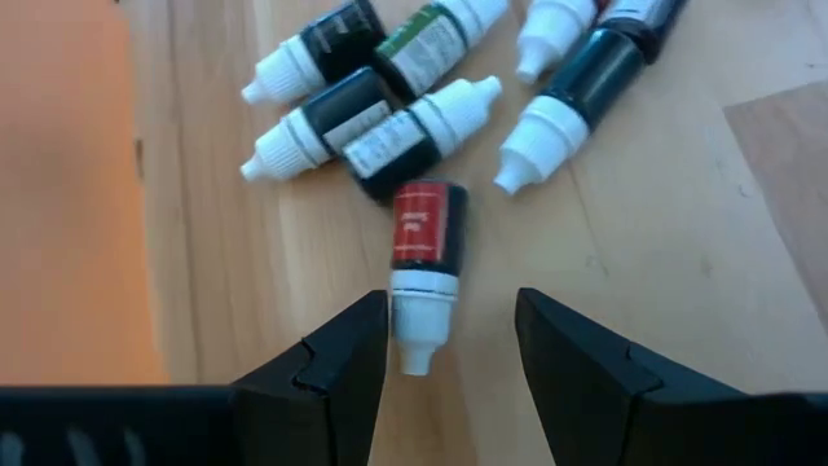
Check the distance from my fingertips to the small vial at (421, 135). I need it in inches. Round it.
2 in.

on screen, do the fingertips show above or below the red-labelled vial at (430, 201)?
Below.

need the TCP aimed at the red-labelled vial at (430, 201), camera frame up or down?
Up.

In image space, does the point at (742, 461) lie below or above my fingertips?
Below.

